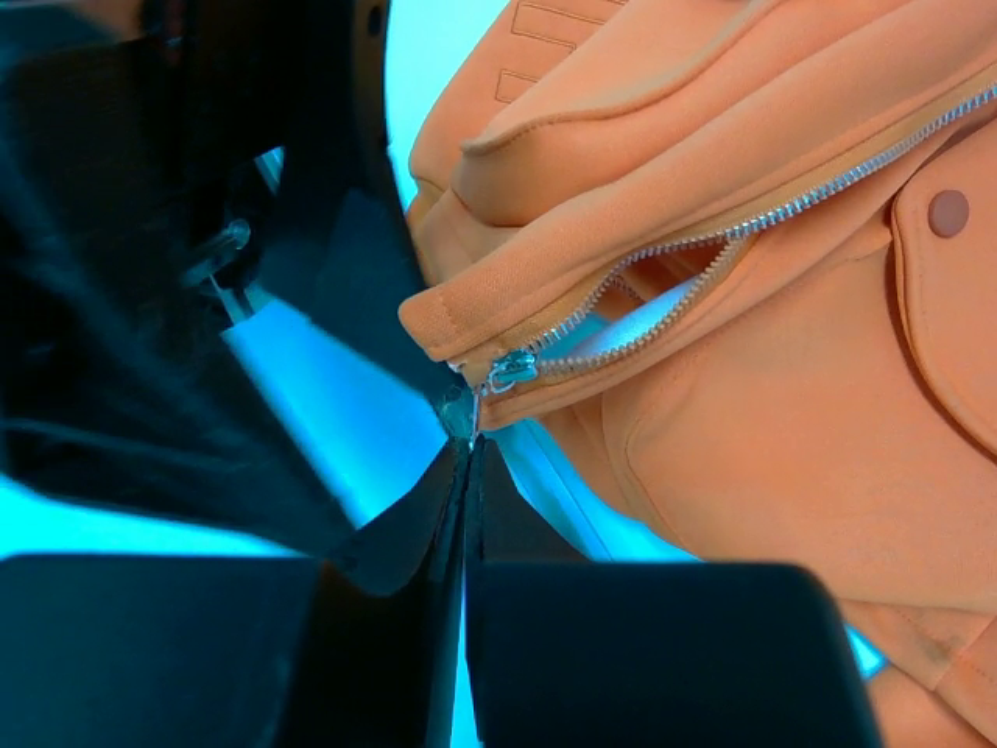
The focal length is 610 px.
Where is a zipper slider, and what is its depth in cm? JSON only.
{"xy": [517, 366], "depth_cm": 17.0}
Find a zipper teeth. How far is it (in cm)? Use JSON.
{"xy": [801, 203], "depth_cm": 15.5}
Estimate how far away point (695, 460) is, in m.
0.24
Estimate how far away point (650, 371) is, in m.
0.24
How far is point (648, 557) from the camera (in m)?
0.28
